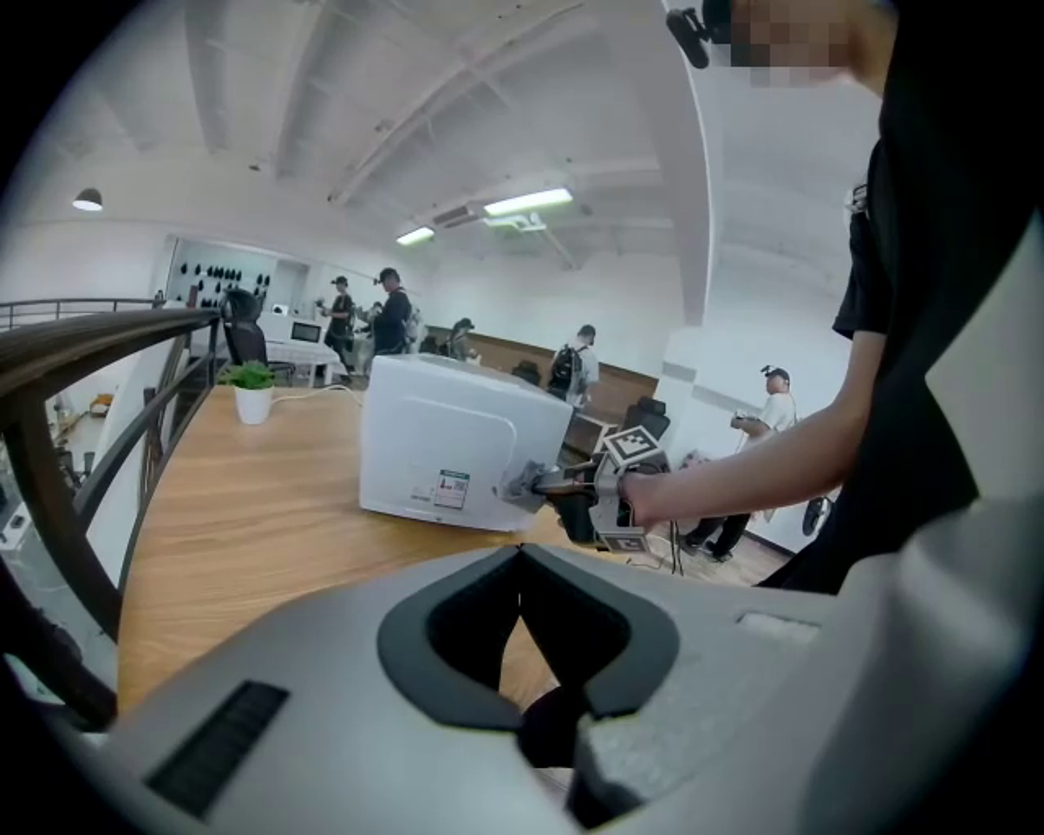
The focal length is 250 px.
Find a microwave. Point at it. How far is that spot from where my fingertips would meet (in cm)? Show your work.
Where the fingertips would meet: pixel (536, 532), depth ≈ 11.0 cm
Microwave: pixel (441, 447), depth ≈ 35.4 cm
Ahead = object depth - fingertip depth = 35.4 - 11.0 = 24.4 cm
Right of the fingertips ≈ -12.4 cm
Down from the fingertips ≈ -1.0 cm
Distance = √(ahead² + right² + down²) = √(24.4² + (-12.4)² + (-1.0)²) = 27.4 cm
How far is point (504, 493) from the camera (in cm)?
38.5
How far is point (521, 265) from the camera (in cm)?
400.9
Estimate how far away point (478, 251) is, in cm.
449.9
